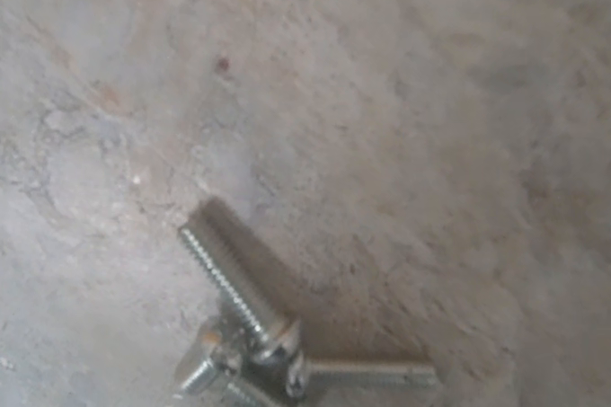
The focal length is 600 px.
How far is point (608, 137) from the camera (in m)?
0.079
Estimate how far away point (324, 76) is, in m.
0.083
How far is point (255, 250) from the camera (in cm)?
9.3
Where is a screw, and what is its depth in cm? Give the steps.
Position in the image: (273, 329)
Endpoints: (199, 213), (285, 357)
Size in the image = √((285 - 199)² + (357 - 213)²) = 168 px
Physical size ≈ 2.4 cm
Distance from the camera = focal length · physical size / size in the image = 600 · 2.4 / 168 = 8.6 cm
